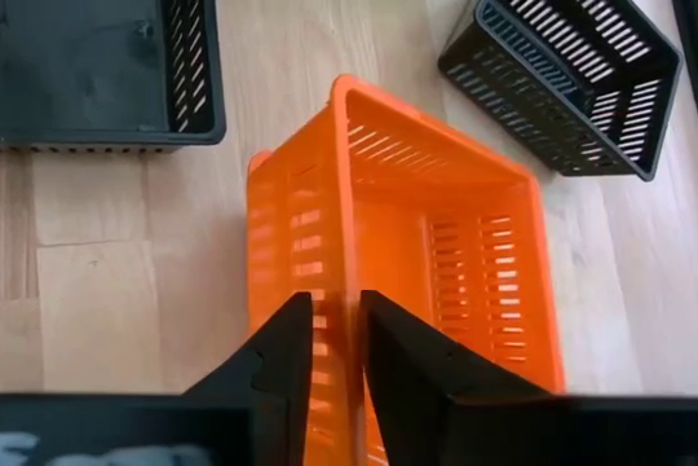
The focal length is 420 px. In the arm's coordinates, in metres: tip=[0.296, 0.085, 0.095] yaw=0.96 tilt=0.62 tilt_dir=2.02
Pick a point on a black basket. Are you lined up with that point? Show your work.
Black basket: at (564, 64)
Where the gripper would land if lowered vertically: (333, 308)
Gap right in the picture ~ 0.238 m
Gap up in the picture ~ 0.180 m
Picture right, in the arm's axes = (cos(yaw), sin(yaw)) = (cos(0.96), sin(0.96)) = (0.574, 0.819)
Picture up, in the arm's axes = (-sin(yaw), cos(yaw)) = (-0.819, 0.574)
Move = gap right * picture right + gap up * picture up = 0.238 * (0.574, 0.819) + 0.180 * (-0.819, 0.574) = (-0.011, 0.298) m
New position = tip + move = (0.296, 0.085) + (-0.011, 0.298) = (0.285, 0.383) m
Distance to move = sqrt((-0.011)**2 + 0.298**2) = 0.298 m
Lined up (within 0.02 m)? 0.298 >= 0.02, so no
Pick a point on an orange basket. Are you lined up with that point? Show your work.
Orange basket: at (397, 212)
Where the gripper would land if lowered vertically: (333, 308)
Gap right in the picture ~ 0.078 m
Gap up in the picture ~ 0.050 m
Picture right, in the arm's axes = (cos(yaw), sin(yaw)) = (cos(0.96), sin(0.96)) = (0.574, 0.819)
Picture up, in the arm's axes = (-sin(yaw), cos(yaw)) = (-0.819, 0.574)
Move = gap right * picture right + gap up * picture up = 0.078 * (0.574, 0.819) + 0.050 * (-0.819, 0.574) = (0.004, 0.093) m
New position = tip + move = (0.296, 0.085) + (0.004, 0.093) = (0.300, 0.178) m
Distance to move = sqrt(0.004**2 + 0.093**2) = 0.093 m
Lined up (within 0.02 m)? 0.093 >= 0.02, so no
